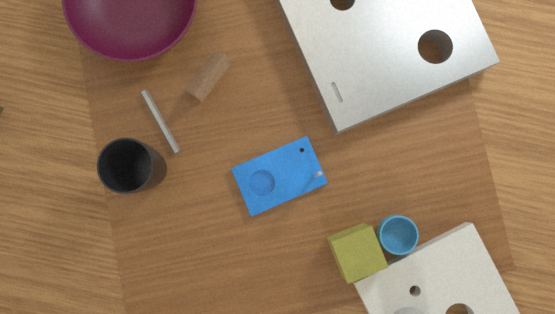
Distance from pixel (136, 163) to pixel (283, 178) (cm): 17
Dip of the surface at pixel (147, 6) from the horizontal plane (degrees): 0
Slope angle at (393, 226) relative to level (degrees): 0
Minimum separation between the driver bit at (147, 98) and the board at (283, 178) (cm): 6
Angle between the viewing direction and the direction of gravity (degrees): 4
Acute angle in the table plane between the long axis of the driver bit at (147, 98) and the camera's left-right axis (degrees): 60
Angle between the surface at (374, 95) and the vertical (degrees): 90
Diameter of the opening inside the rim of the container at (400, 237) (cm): 4
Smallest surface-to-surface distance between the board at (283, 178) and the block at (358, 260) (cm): 6
